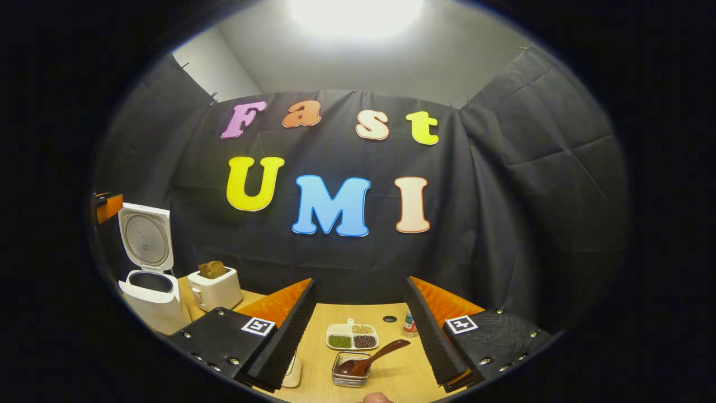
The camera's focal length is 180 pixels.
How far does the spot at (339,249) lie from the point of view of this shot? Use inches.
It's 29.9 in away.

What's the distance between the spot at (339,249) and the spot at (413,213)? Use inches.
Just about 15.2 in.

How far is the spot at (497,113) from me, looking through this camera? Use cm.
It's about 70.1 cm away.

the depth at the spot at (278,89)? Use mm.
It's roughly 2063 mm from the lens.

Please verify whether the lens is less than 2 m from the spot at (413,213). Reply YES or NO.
YES

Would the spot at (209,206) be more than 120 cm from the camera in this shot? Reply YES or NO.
NO

